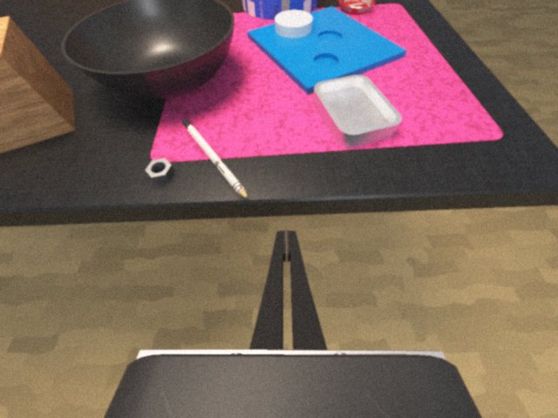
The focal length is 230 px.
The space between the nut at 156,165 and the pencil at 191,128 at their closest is 32 mm.
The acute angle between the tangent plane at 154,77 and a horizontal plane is 71°.
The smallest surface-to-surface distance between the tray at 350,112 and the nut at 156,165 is 153 mm.
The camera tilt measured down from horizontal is 60°.
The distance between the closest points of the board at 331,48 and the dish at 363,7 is 12 mm.
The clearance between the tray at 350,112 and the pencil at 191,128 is 101 mm.
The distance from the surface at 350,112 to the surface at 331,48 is 121 mm.
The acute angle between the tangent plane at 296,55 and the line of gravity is 90°.
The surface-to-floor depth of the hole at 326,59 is 5 mm.
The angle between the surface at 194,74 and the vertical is 28°.
